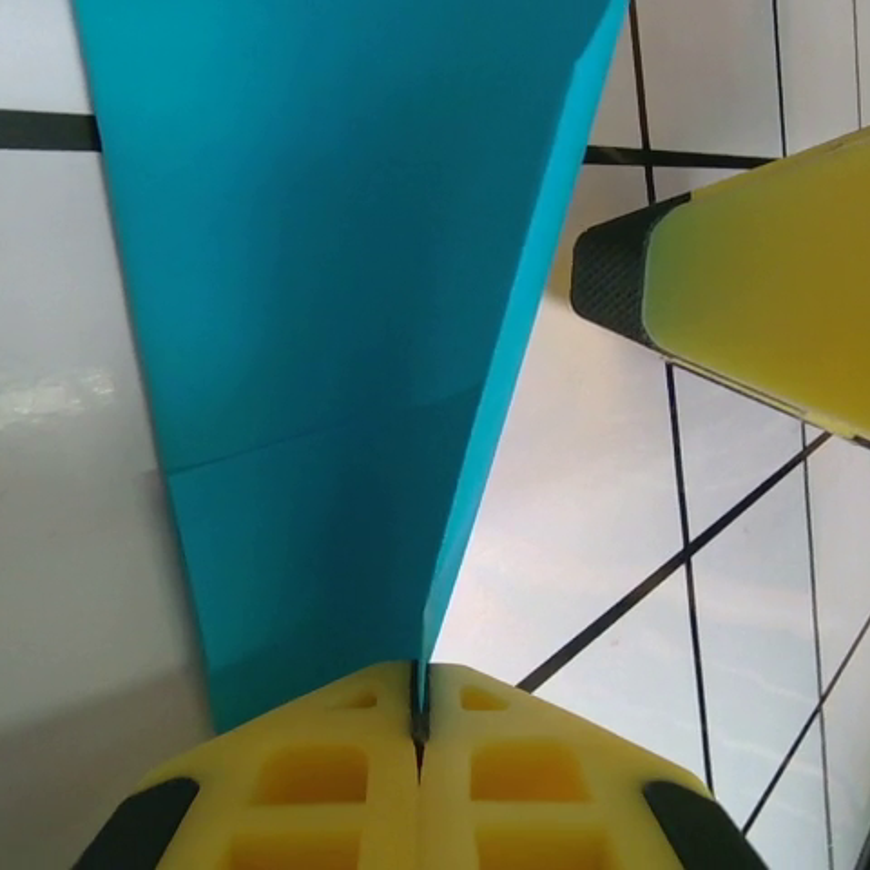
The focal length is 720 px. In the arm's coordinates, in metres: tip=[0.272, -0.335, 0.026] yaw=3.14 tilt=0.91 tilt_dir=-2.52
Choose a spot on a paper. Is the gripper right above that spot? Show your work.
Paper: at (325, 272)
Where the gripper would land: (336, 672)
Error right in the picture ≈ -0.011 m
Error up in the picture ≈ 0.055 m
Picture right, in the arm's axes = (cos(yaw), sin(yaw)) = (cos(3.14), sin(3.14)) = (-1.000, 0.002)
Picture up, in the arm's axes = (-sin(yaw), cos(yaw)) = (-0.002, -1.000)
Move = error right * picture right + error up * picture up = -0.011 * (-1.000, 0.002) + 0.055 * (-0.002, -1.000) = (0.011, -0.055) m
New position = tip + move = (0.272, -0.335) + (0.011, -0.055) = (0.283, -0.390) m
Distance to move = sqrt(0.011^2 + (-0.055)^2) = 0.056 m
Lined up (within 0.02 m)? 0.056 >= 0.02, so no
